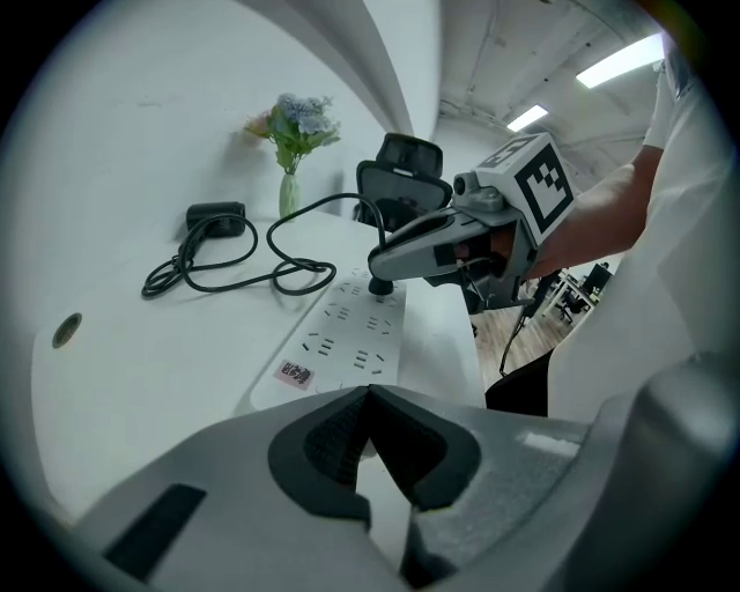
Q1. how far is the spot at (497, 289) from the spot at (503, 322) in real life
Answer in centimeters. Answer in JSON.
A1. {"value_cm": 227.3}

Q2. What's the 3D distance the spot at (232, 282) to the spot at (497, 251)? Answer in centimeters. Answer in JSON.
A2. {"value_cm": 32.4}

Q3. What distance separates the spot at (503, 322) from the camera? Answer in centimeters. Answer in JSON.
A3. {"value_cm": 184.5}

